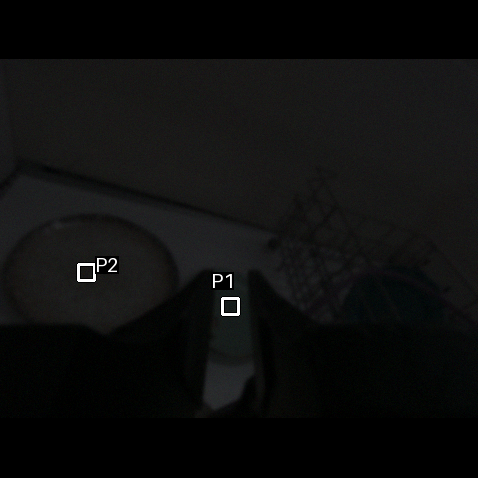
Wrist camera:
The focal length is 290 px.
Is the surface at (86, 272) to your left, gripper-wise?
yes

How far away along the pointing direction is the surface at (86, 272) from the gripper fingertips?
19.7cm

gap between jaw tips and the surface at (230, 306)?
44.7cm

